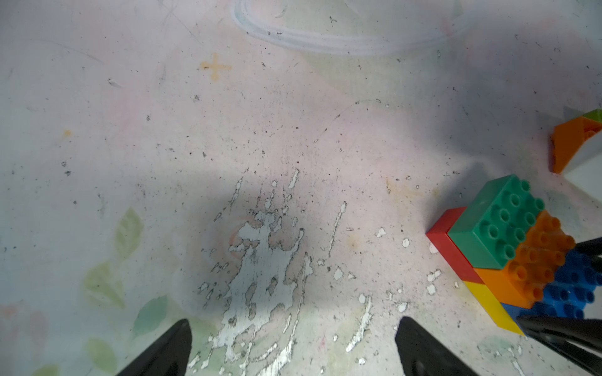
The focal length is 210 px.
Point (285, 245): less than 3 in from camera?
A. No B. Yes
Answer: A
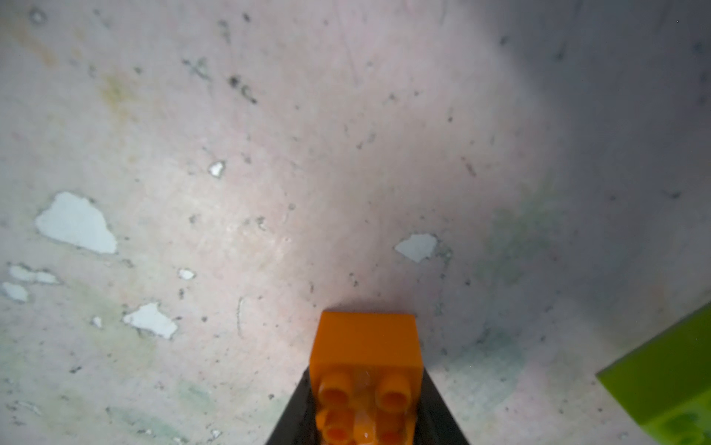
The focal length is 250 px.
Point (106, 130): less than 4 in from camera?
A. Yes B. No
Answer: A
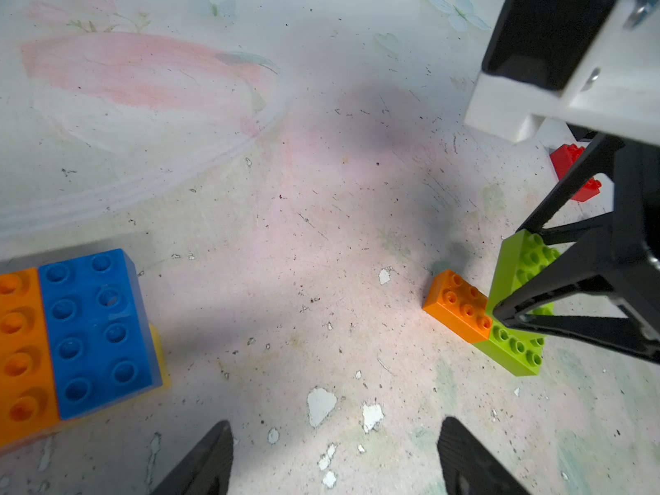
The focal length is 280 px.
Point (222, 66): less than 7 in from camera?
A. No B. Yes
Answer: A
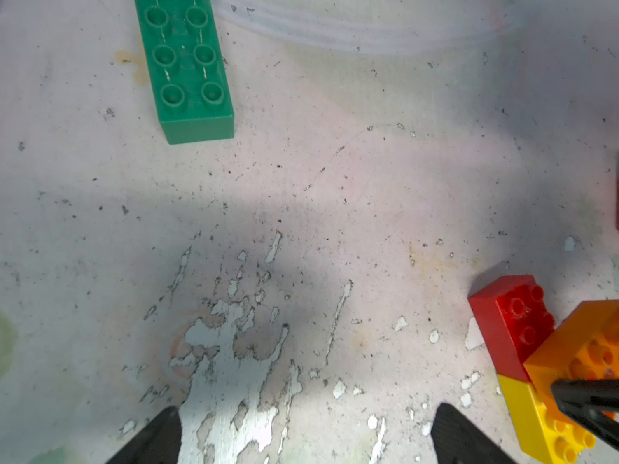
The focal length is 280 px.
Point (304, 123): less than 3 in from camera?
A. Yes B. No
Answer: B
